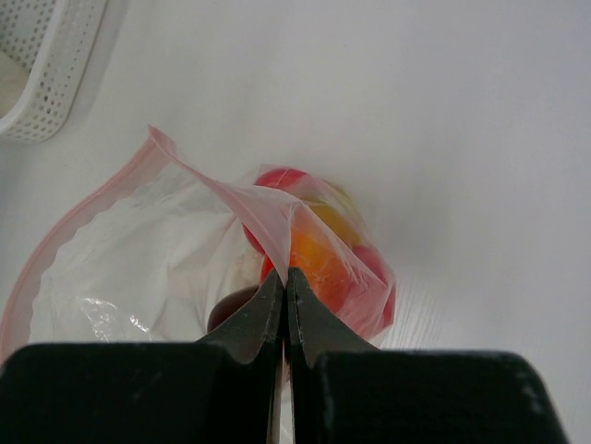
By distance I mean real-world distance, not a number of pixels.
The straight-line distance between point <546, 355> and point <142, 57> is 57.3 centimeters.
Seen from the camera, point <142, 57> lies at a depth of 44.5 centimeters.
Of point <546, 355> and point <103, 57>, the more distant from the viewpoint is point <103, 57>.
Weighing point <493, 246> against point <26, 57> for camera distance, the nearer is point <493, 246>.
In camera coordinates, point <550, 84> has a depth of 40.7 centimeters.
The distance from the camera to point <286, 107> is 42.4 centimeters.
